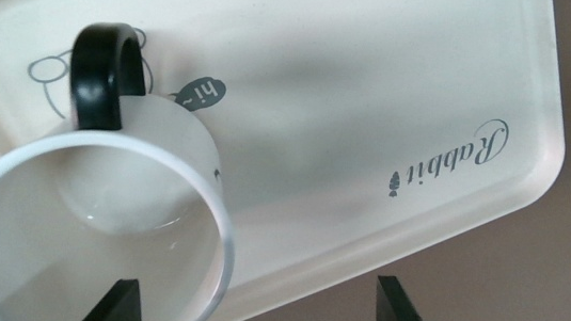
1. distance gripper fingertips→the cup at (90, 223) (m)?
0.120
2. Based on the wrist camera, what up or down move of the end effector aligns it with the cream tray at (390, 30) (m)? Use signs: + is down.
-0.113
3. How far is the cream tray at (390, 30) displaced sideways from the gripper fingers (m)? Use signs: + is right.
+0.069
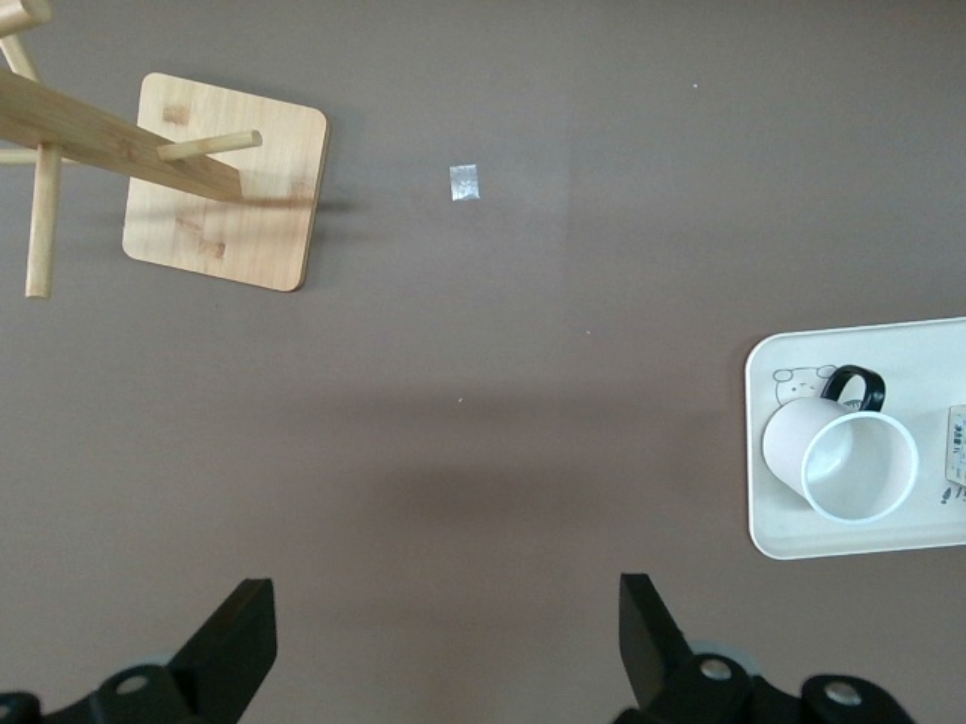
4. distance gripper fingertips→the rack at (228, 180) (m)?
0.437
